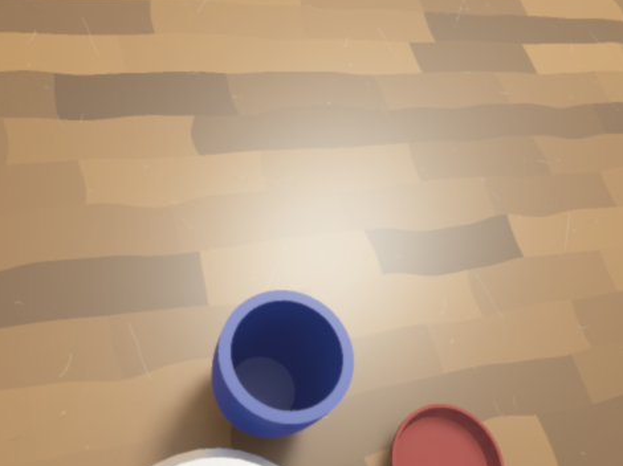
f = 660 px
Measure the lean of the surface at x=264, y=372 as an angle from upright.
about 90°
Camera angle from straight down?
about 34°
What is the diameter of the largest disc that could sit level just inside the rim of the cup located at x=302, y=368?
about 4.2cm
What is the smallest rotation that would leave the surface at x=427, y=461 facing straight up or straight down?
about 0°
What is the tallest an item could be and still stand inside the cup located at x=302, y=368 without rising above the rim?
about 4.5cm
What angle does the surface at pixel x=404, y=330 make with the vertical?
about 90°
